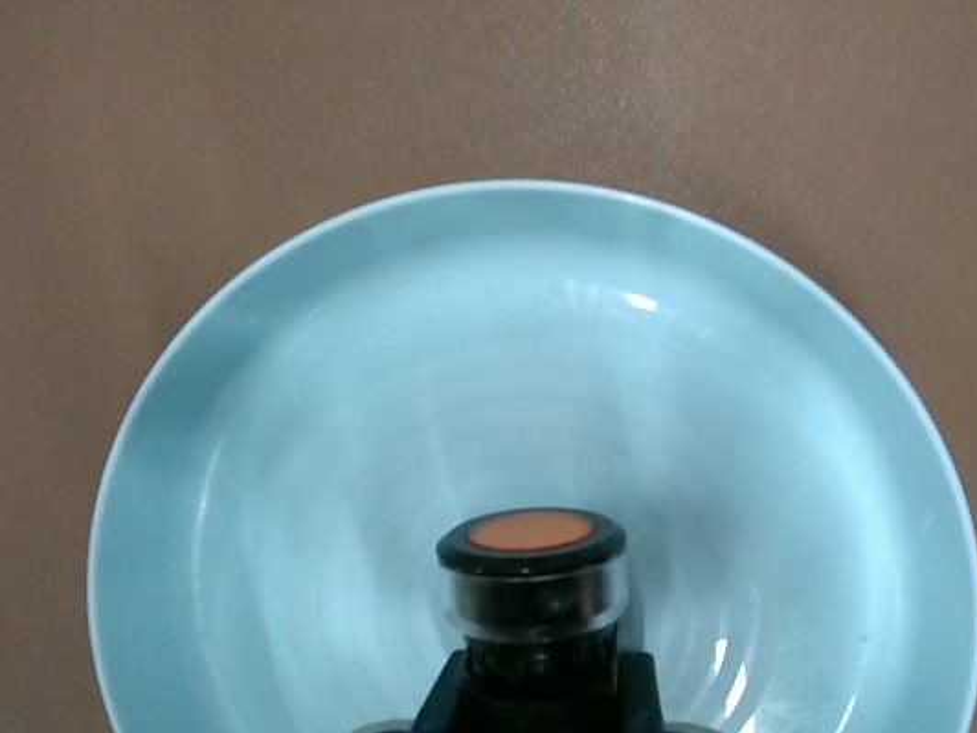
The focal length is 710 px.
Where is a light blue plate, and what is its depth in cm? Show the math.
Location: (454, 353)
Opposite edges: (104, 478), (967, 511)
Size in the image = sqrt((967 - 104)^2 + (511 - 478)^2) = 864 px
Physical size: about 17.3 cm
Distance from the camera = focal length * physical size / size in the image = 710 * 17.3 / 864 = 14.2 cm
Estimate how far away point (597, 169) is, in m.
0.150
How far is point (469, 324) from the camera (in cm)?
15.0
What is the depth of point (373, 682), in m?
0.166
